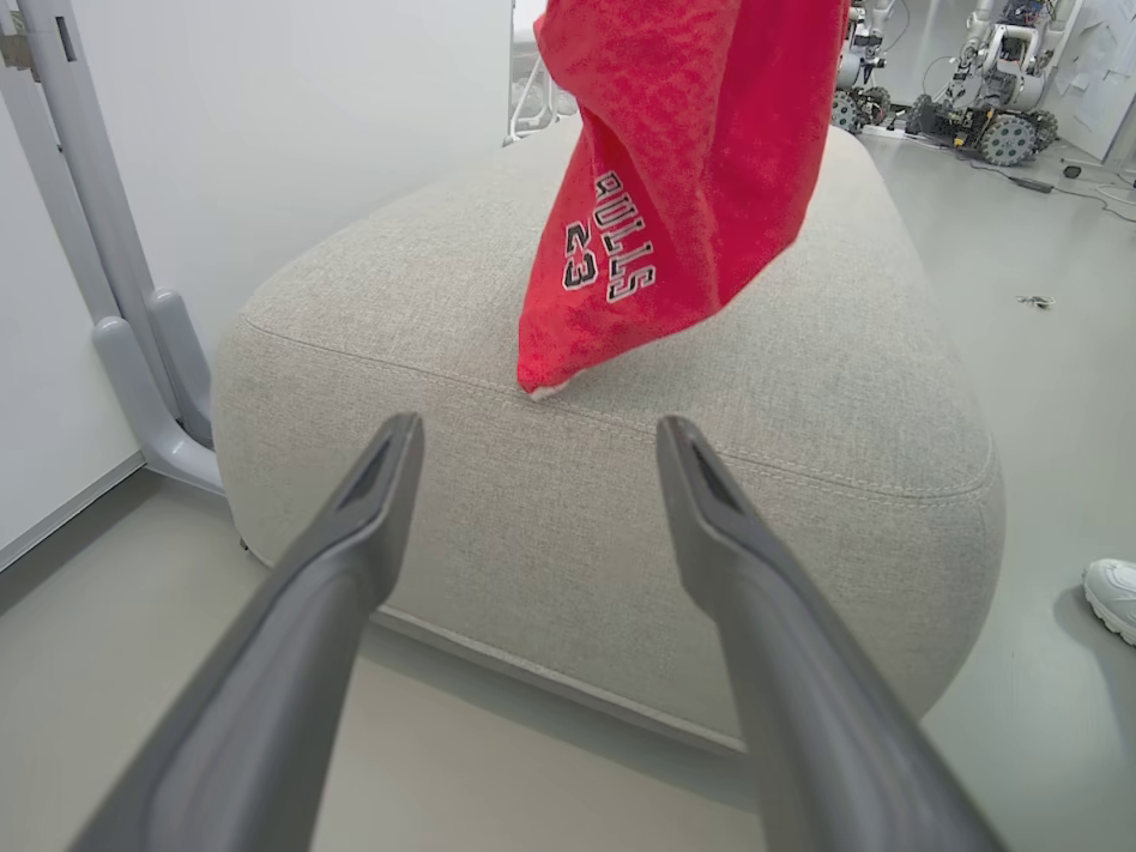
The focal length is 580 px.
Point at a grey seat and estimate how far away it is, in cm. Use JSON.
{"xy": [596, 527], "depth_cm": 34.1}
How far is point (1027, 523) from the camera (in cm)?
73.1
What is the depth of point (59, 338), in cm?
54.0
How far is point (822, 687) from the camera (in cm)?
6.0
